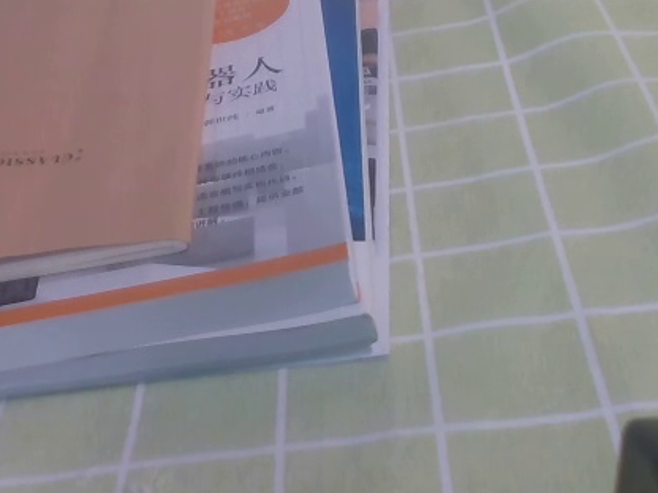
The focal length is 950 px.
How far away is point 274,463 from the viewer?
277 millimetres

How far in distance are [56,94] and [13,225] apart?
0.288ft

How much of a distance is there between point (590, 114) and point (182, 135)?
0.16 meters

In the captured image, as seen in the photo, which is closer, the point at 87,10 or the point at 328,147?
the point at 328,147

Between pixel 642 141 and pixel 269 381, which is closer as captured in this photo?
pixel 269 381

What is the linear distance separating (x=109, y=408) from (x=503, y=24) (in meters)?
0.25

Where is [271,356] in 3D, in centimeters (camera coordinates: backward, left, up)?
(-30.5, 1.9, -3.5)

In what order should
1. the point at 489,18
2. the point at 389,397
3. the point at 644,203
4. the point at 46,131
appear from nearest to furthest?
the point at 389,397, the point at 644,203, the point at 46,131, the point at 489,18

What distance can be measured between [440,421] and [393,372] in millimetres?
25

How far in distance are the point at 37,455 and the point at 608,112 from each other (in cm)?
24.2

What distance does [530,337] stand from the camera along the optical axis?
0.29 m

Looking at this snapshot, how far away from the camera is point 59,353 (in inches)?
12.00

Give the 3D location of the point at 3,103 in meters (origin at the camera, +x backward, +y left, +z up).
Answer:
(-0.403, 0.135, 0.059)

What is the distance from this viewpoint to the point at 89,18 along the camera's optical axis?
1.468 feet

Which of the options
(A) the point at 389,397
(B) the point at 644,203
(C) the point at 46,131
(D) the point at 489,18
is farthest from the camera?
(D) the point at 489,18

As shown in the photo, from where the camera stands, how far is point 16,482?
0.29 metres

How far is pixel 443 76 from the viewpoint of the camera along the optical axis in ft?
1.36

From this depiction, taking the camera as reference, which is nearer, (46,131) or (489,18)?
(46,131)

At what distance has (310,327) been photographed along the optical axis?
29.4cm

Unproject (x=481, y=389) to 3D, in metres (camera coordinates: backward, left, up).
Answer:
(-0.283, -0.045, -0.043)

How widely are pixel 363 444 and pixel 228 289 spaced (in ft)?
0.20

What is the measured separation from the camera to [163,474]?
0.924 feet

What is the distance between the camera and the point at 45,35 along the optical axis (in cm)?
44.6
